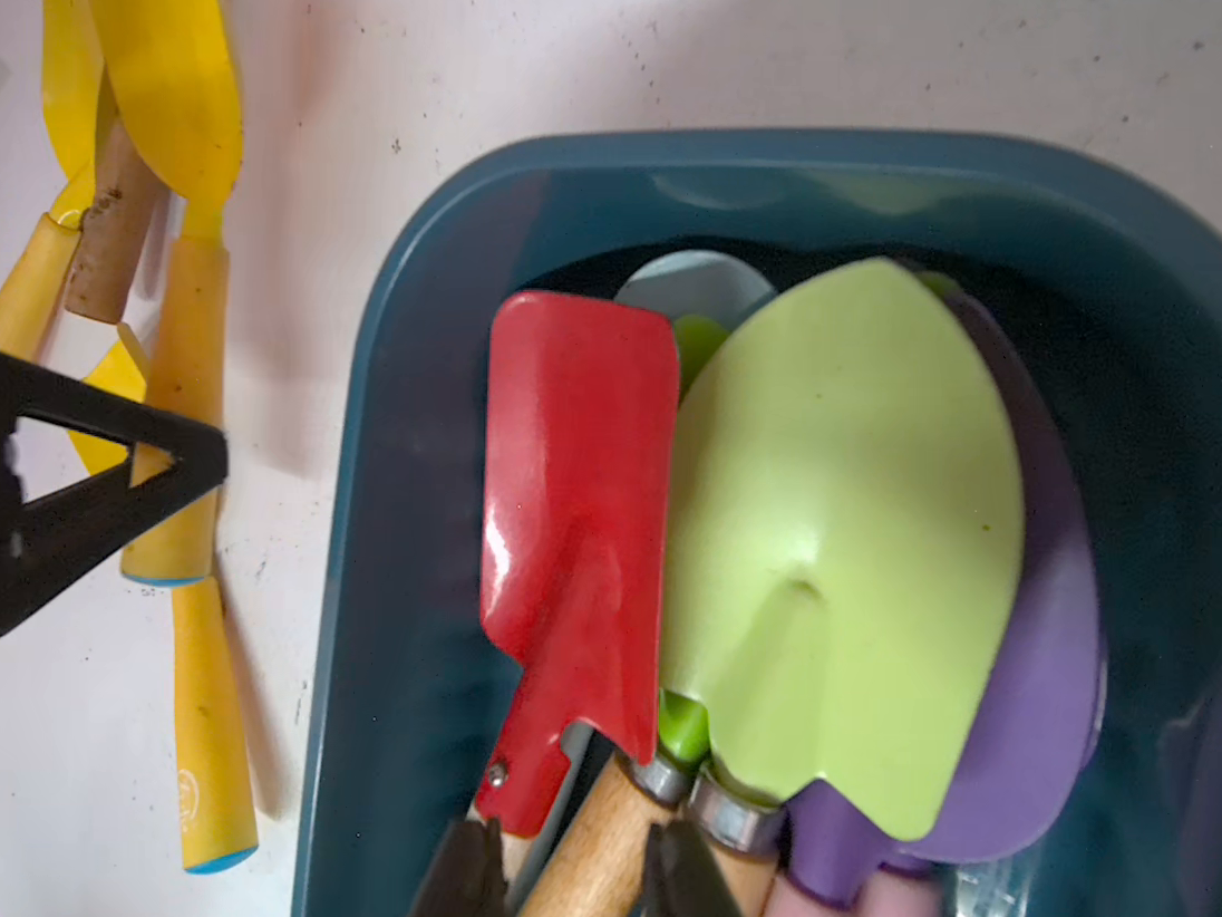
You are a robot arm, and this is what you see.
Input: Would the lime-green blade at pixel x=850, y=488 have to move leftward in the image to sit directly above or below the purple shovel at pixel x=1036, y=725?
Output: no
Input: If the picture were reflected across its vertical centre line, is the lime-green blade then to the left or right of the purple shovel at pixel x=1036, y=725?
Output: right
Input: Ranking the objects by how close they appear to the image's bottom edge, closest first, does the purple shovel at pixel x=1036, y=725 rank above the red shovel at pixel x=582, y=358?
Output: yes
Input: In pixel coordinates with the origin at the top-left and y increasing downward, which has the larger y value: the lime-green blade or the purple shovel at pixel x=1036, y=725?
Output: the purple shovel
